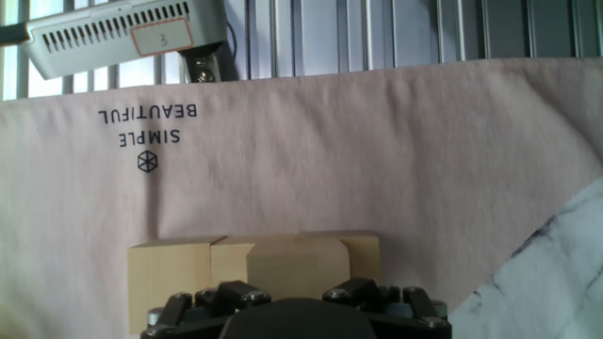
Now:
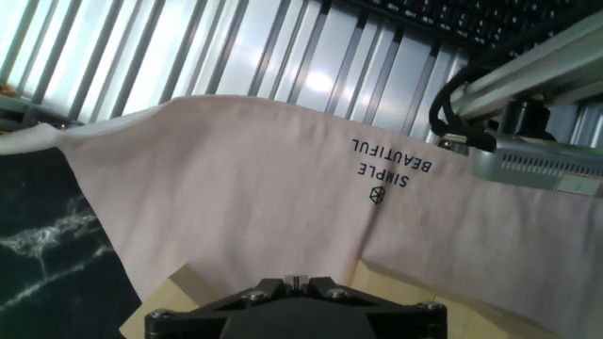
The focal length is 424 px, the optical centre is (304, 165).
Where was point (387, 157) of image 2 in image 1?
[140, 116]
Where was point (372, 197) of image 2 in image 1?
[141, 166]
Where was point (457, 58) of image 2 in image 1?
out of view
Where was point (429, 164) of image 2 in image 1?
[193, 106]
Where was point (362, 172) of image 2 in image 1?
[124, 144]
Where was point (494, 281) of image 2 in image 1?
[312, 204]
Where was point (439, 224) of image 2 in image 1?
[230, 167]
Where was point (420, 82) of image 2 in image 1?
hidden
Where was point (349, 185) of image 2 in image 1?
[114, 164]
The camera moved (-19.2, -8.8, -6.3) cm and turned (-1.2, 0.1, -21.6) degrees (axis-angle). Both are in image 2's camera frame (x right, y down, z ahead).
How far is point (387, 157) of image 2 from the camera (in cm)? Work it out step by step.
Same point in image 1: (140, 116)
Lens distortion: small
Without the rotation = (140, 116) rotated by (1.2, -0.1, 21.6) degrees = (170, 50)
Parallax in x = 170 - 387 = -217 px
Pixels from centre = 170 - 304 = -134 px
Depth = (focal length * move right - pixels from centre * move ahead) / parallax = (424 * (-19.2) - (-134) * (-6.3)) / (-217) = (-8140.8 - 844.2) / (-217) = -8985 / (-217) = 41.4 cm
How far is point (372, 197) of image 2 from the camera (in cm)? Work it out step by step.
Same point in image 1: (141, 166)
Lens distortion: small
Without the rotation = (141, 166) rotated by (1.2, -0.1, 21.6) degrees = (153, 97)
Parallax in x = 153 - 372 = -219 px
Pixels from centre = 153 - 304 = -151 px
Depth = (focal length * move right - pixels from centre * move ahead) / parallax = (424 * (-19.2) - (-151) * (-6.3)) / (-219) = (-8140.8 - 951.3) / (-219) = -9092.1 / (-219) = 41.5 cm
